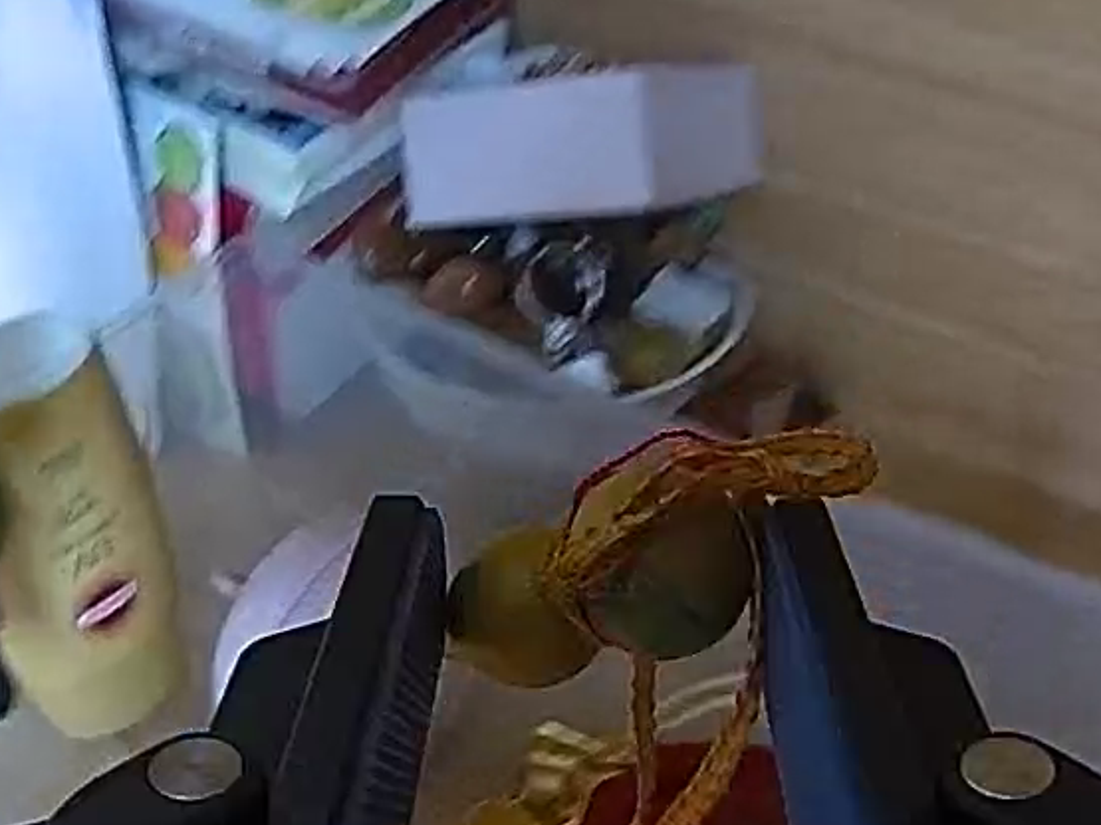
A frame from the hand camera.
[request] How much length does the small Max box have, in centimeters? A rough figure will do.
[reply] 10 centimetres.
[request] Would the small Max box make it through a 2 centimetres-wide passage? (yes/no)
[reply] No.
